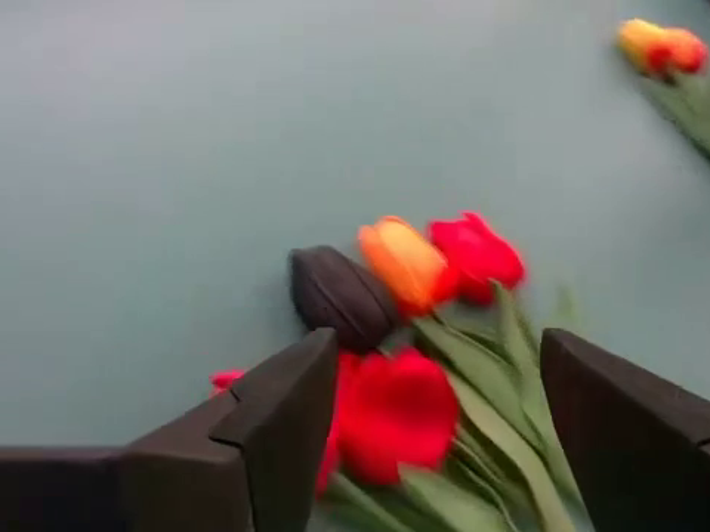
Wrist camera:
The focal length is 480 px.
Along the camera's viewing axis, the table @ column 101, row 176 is 19.1 cm out.
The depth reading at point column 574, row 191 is 27.9 cm.
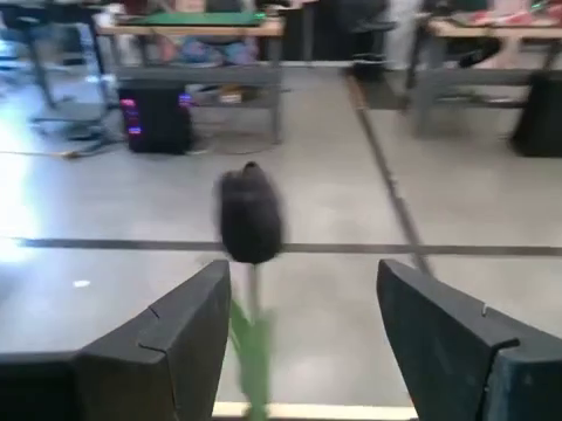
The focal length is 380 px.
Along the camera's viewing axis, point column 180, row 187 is 245.4 cm out.
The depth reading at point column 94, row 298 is 166.7 cm.
